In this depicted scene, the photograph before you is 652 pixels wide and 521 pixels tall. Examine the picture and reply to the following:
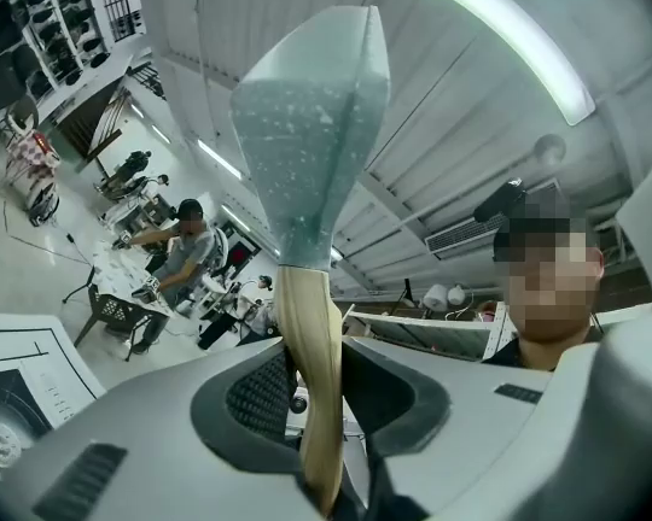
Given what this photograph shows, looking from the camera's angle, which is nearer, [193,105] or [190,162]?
[193,105]

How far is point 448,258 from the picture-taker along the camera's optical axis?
5.696 ft

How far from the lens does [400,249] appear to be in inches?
96.64

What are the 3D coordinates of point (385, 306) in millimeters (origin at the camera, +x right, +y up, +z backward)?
(1088, -855, -3234)

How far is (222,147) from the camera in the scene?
9.356 feet

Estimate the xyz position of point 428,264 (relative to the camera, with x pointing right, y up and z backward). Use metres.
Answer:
(1.385, -0.073, -2.322)

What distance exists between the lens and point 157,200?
3.261 meters

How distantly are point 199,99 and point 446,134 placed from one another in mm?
3638

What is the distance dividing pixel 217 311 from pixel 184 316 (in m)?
0.643

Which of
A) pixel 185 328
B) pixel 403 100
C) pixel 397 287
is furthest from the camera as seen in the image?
pixel 397 287

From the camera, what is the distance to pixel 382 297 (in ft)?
10.786

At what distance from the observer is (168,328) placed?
1.964 m

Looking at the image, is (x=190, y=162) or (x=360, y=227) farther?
(x=190, y=162)

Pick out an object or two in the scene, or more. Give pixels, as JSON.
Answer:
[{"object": "handle", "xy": [315, 372]}, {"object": "pan", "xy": [309, 130]}]

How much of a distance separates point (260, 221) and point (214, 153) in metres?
1.816

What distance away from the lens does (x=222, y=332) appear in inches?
103.93

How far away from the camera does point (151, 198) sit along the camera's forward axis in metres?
3.135

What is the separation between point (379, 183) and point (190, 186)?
4230 mm
